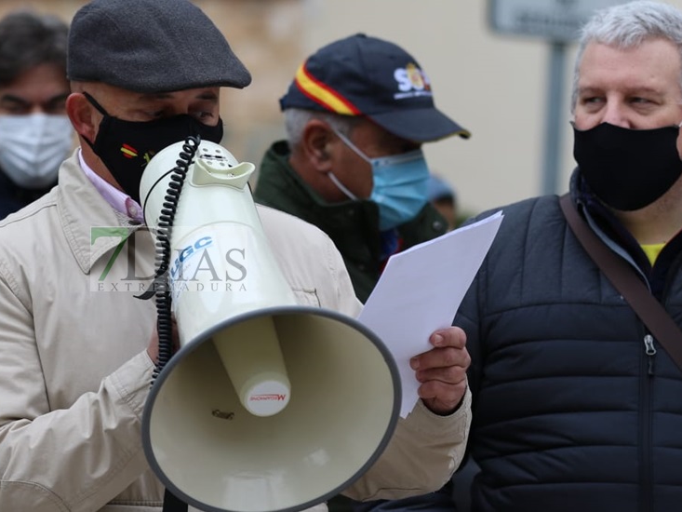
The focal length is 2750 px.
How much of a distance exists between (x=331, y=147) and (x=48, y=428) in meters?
3.44

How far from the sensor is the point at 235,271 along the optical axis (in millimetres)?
4130

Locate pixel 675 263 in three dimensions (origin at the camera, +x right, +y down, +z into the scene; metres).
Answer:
(0.75, 0.02, 6.18)

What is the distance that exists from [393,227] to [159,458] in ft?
12.4

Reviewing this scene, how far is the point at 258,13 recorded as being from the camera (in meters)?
17.2

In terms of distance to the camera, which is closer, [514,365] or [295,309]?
[295,309]

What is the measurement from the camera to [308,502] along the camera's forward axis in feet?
14.5

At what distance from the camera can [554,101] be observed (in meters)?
10.0

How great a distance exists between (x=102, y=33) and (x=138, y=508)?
860mm

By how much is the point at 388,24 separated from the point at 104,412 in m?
11.3

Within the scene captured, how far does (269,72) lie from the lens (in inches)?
672

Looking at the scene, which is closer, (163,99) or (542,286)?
(163,99)

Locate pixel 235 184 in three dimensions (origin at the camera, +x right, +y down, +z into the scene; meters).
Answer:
(-0.17, -0.12, 4.53)

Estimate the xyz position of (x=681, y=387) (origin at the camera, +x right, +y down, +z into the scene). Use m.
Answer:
(0.74, 0.29, 5.96)

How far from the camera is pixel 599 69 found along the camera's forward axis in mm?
6327

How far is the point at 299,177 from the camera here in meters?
7.76

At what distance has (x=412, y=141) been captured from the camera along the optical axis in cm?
785

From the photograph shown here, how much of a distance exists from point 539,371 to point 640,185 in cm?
50

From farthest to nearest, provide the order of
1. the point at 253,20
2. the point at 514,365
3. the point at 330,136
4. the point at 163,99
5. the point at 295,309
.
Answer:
the point at 253,20
the point at 330,136
the point at 514,365
the point at 163,99
the point at 295,309

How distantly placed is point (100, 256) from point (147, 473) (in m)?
0.40

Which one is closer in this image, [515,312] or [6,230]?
[6,230]

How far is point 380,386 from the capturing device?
4.51 metres

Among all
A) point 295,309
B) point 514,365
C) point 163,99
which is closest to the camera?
point 295,309
